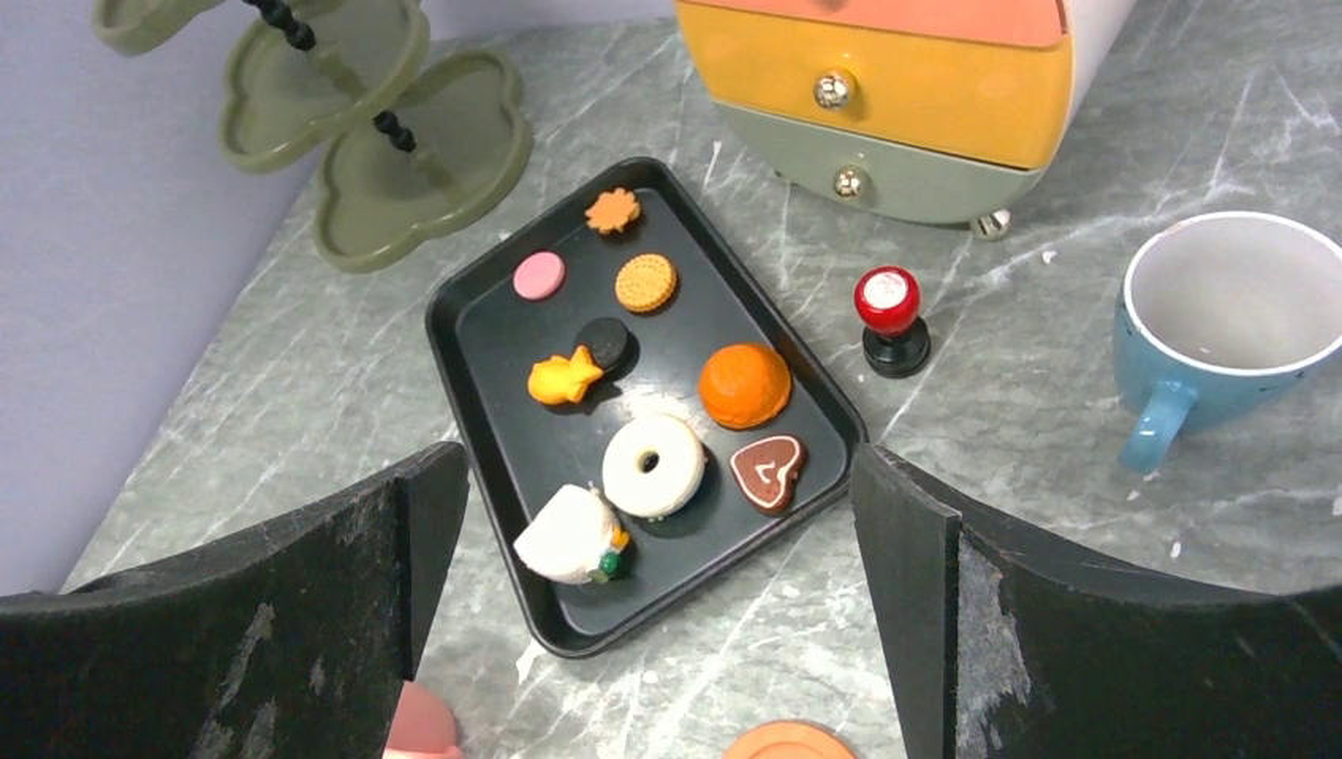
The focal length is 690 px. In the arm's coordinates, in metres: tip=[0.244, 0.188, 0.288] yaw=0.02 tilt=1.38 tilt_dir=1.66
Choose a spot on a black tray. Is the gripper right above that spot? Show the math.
Black tray: at (534, 443)
Going straight down, the gripper lands at: (847, 637)
Gap right in the image ≈ -0.212 m
Gap up in the image ≈ 0.146 m
Image right, in the arm's axes = (cos(yaw), sin(yaw)) = (cos(0.02), sin(0.02)) = (1.000, 0.020)
Image up, in the arm's axes = (-sin(yaw), cos(yaw)) = (-0.020, 1.000)
Move = gap right · image right + gap up · image up = -0.212 · (1.000, 0.020) + 0.146 · (-0.020, 1.000) = (-0.215, 0.142) m
New position = tip + move = (0.244, 0.188) + (-0.215, 0.142) = (0.029, 0.330) m
Distance to move = √((-0.215)² + 0.142²) = 0.258 m
Lined up (within 0.02 m)? 0.258 ≥ 0.02, so no
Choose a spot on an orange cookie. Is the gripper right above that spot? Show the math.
Orange cookie: at (644, 280)
Going straight down, the gripper lands at: (847, 637)
Gap right in the image ≈ -0.120 m
Gap up in the image ≈ 0.260 m
Image right, in the arm's axes = (cos(yaw), sin(yaw)) = (cos(0.02), sin(0.02)) = (1.000, 0.020)
Image up, in the arm's axes = (-sin(yaw), cos(yaw)) = (-0.020, 1.000)
Move = gap right · image right + gap up · image up = -0.120 · (1.000, 0.020) + 0.260 · (-0.020, 1.000) = (-0.125, 0.258) m
New position = tip + move = (0.244, 0.188) + (-0.125, 0.258) = (0.119, 0.446) m
Distance to move = √((-0.125)² + 0.258²) = 0.287 m
Lined up (within 0.02 m)? 0.287 ≥ 0.02, so no
